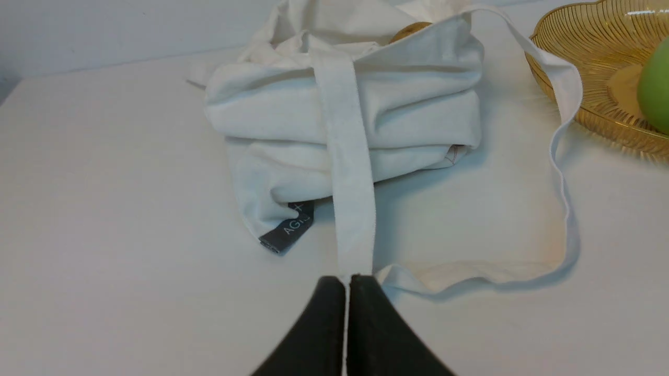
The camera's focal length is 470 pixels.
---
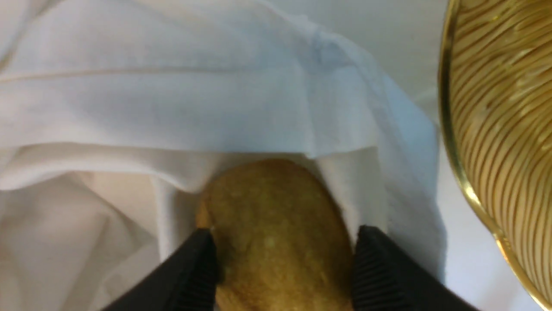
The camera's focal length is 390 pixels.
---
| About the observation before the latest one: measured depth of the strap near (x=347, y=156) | 10.9 in. |
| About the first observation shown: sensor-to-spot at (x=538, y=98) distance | 15.9 in. |
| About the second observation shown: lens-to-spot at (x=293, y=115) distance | 5.4 in. |
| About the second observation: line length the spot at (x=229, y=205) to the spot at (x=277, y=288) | 1.1 in. |
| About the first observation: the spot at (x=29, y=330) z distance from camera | 11.5 in. |
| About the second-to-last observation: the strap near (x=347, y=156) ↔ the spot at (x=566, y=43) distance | 11.2 in. |
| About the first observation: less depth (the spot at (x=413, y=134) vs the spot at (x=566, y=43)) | The spot at (x=413, y=134). |
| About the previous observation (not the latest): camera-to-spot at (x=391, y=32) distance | 16.3 in. |
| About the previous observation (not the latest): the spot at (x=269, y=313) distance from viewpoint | 11.1 in. |
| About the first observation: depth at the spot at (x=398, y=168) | 12.5 in. |
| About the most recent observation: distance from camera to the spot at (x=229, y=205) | 4.7 in. |
